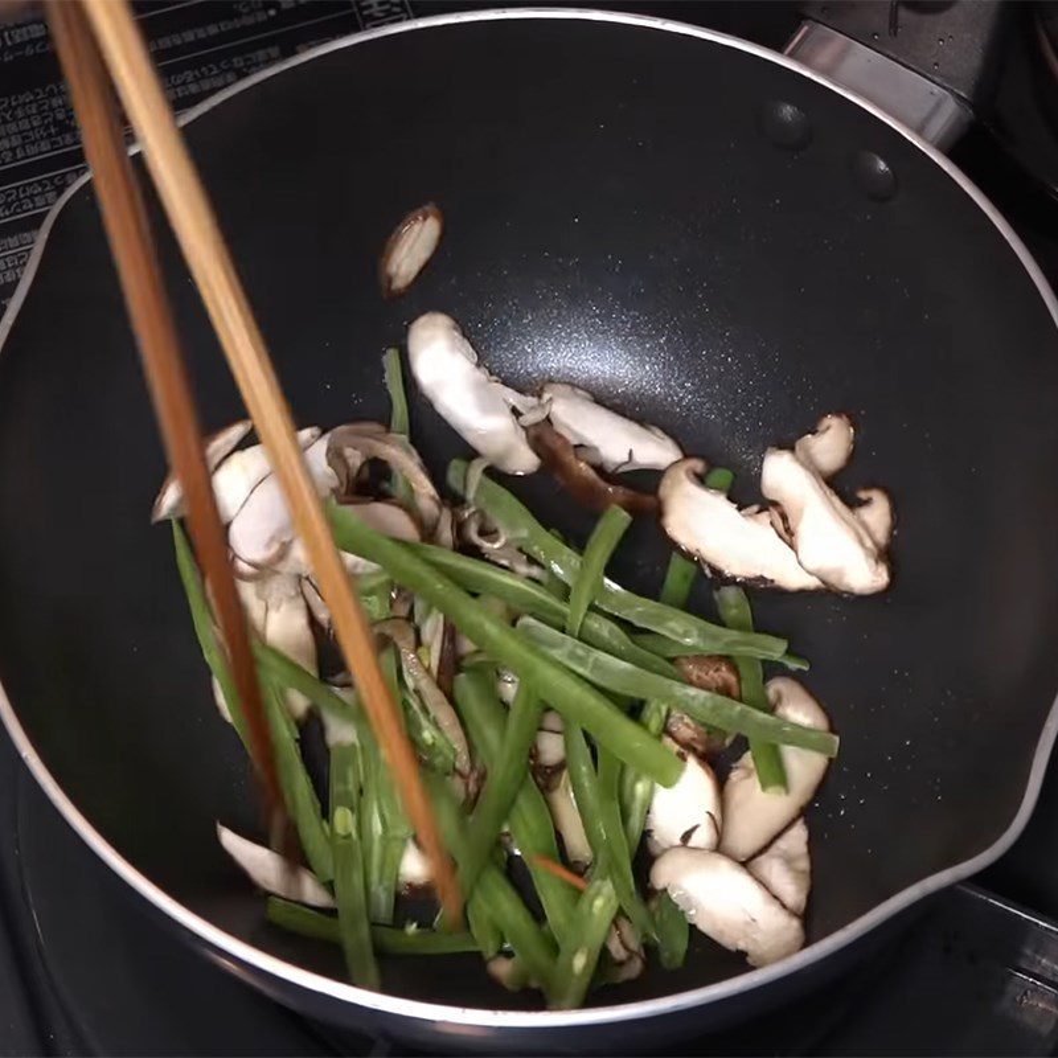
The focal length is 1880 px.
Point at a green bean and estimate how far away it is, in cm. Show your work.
Location: (508, 648)
Endpoints: (328, 508), (677, 775)
Span in pixels = √((677 − 328)² + (775 − 508)²) = 439 px
True span ≈ 8.2 cm
Depth = focal length × true span ÷ span in pixels = 1880 × 8.2 ÷ 439 = 35.1 cm
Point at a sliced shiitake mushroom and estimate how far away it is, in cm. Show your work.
Location: (583, 474)
Endpoints: (525, 433), (648, 513)
Span in pixels = √((648 − 525)² + (513 − 433)²) = 147 px
True span ≈ 3.0 cm
Depth = focal length × true span ÷ span in pixels = 1880 × 3.0 ÷ 147 = 38.4 cm
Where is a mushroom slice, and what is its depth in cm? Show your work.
Location: (800, 779)
Endpoints: (738, 860), (808, 693)
Span in pixels = √((808 − 738)² + (860 − 693)²) = 181 px
True span ≈ 3.4 cm
Depth = focal length × true span ÷ span in pixels = 1880 × 3.4 ÷ 181 = 35.3 cm
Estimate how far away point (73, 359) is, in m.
0.346
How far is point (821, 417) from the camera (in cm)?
38.4
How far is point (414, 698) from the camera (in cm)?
35.2
